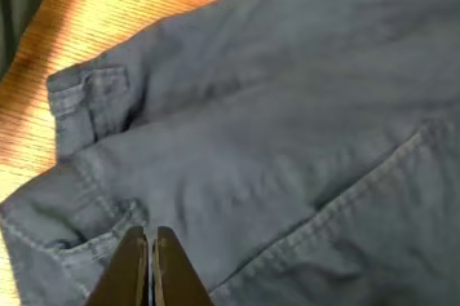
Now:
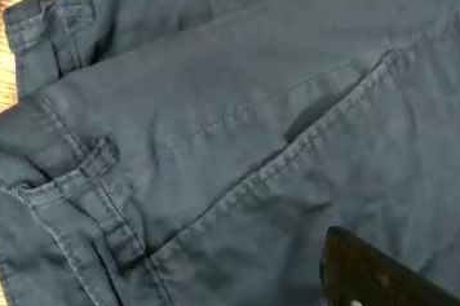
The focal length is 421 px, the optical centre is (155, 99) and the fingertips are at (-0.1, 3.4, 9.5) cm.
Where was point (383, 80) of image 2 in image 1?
[419, 150]
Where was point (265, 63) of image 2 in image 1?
[292, 132]
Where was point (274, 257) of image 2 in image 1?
out of view
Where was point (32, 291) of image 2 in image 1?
out of view
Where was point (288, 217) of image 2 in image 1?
[316, 286]
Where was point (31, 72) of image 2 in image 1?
[69, 136]
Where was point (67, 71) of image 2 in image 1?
[102, 135]
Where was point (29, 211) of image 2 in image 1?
[62, 269]
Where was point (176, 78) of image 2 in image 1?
[203, 145]
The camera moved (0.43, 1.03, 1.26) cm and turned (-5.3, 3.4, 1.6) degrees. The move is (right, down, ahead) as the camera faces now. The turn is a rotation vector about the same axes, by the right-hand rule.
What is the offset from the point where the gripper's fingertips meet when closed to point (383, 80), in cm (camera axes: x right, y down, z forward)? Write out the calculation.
Match in image 1: (419, 150)
Lens distortion: small, but the point shifts too little to triangulate reliably
Depth by eye: about 22.1 cm
Right of the camera = (x - centre x) * depth / focal length = (383 - 155) * 22.1 / 421 = 12.0 cm
Down from the camera = (y - centre y) * depth / focal length = (80 - 99) * 22.1 / 421 = -1.0 cm
From the fingertips = (right, down, depth) - fingertips = (12.0, -1.0, 22.1) - (-0.1, 3.4, 9.5) = (12.1, -4.4, 12.6) cm
Between the fingers? no
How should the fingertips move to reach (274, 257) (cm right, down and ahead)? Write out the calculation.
Match in image 1: out of view, so can't triangulate
Depth by eye: about 21.0 cm
Right of the camera = (x - centre x) * depth / focal length = (274 - 155) * 21.0 / 421 = 5.9 cm
Down from the camera = (y - centre y) * depth / focal length = (257 - 99) * 21.0 / 421 = 7.9 cm
From the fingertips = (right, down, depth) - fingertips = (5.9, 7.9, 21.0) - (-0.1, 3.4, 9.5) = (6.0, 4.5, 11.5) cm
Between the fingers? no
